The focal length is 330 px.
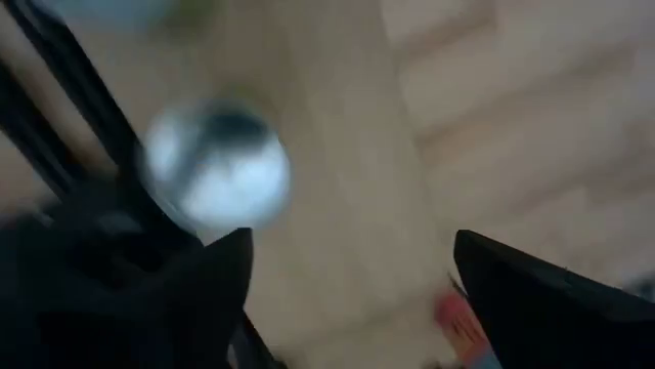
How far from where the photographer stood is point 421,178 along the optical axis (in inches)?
11.54

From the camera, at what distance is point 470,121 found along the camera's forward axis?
13.06 inches

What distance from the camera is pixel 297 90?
0.805 ft

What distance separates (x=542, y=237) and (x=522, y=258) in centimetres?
39.4

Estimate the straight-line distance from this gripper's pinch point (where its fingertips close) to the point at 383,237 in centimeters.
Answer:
20.4

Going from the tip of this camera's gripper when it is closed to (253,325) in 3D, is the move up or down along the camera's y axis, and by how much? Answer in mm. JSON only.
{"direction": "down", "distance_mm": 113}

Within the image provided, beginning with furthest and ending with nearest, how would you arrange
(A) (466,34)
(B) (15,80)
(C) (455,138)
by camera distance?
(C) (455,138) → (A) (466,34) → (B) (15,80)

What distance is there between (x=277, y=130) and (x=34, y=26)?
174 mm

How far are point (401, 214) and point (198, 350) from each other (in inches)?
9.87

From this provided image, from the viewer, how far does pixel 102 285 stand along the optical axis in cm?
17.5

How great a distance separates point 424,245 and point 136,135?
0.266 metres

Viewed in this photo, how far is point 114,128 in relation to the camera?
249 millimetres

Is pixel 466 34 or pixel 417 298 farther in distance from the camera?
pixel 417 298

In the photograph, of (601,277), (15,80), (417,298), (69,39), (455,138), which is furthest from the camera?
(601,277)

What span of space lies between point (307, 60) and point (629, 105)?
1.200 ft

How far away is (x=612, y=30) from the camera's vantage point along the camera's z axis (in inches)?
12.74

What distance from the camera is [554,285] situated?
0.068 metres

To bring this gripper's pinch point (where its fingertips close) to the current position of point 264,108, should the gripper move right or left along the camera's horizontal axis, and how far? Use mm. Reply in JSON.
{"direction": "left", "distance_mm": 58}

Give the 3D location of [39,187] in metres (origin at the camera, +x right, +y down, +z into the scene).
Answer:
(-0.241, -0.001, 0.272)

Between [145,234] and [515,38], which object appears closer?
[145,234]

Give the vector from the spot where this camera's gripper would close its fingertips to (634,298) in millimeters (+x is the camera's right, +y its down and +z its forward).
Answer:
(47, 2, -47)

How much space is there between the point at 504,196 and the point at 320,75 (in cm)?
25.9

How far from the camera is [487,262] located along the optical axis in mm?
89

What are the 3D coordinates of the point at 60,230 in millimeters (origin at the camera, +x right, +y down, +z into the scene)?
(-216, 34, 263)

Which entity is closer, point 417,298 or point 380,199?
point 380,199

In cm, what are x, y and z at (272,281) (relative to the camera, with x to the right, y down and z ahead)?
(-5.2, 8.5, 30.2)

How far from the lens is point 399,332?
42.3cm
